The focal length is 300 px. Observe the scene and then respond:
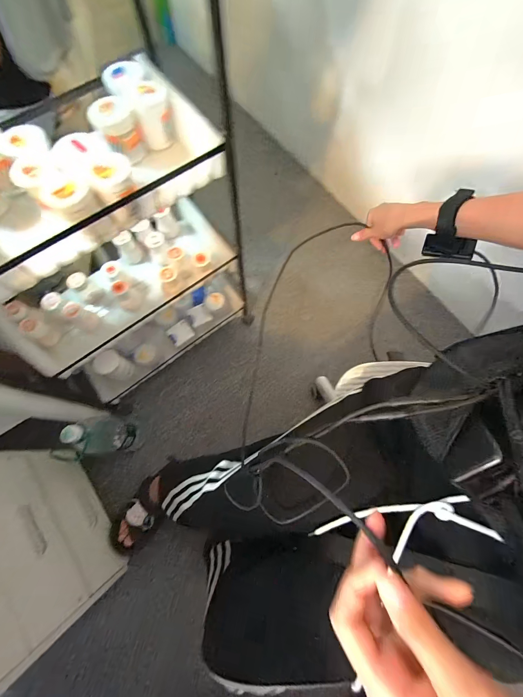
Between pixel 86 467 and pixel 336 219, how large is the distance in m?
1.160

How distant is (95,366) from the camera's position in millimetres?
699

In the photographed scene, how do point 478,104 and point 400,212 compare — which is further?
point 478,104

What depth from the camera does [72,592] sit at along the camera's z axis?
0.582 m

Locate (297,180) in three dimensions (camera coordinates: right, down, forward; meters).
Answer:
(0.144, -0.674, 1.193)

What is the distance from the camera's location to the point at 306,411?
931 millimetres

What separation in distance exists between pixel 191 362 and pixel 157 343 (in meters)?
0.156

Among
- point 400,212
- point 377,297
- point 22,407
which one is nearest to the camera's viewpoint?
point 400,212

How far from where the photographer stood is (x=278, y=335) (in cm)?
101.0

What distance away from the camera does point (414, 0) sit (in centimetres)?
64.3

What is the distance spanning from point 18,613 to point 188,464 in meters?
0.432

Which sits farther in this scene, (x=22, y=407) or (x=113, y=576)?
(x=113, y=576)

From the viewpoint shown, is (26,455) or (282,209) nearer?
(26,455)

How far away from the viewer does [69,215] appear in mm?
387

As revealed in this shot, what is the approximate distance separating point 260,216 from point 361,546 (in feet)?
3.771

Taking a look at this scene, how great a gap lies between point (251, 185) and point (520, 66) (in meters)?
0.804

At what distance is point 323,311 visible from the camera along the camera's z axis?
3.475ft

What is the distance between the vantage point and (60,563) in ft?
1.953

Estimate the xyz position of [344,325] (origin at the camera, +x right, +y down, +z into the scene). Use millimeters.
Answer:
(287, -78, 1026)

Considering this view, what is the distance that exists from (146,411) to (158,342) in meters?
0.245

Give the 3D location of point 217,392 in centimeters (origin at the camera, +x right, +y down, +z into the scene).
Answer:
(-14.1, 14.2, 94.9)

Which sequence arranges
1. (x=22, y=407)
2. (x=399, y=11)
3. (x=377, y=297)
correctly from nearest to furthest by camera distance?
(x=22, y=407), (x=399, y=11), (x=377, y=297)

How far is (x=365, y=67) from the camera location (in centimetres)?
81.8
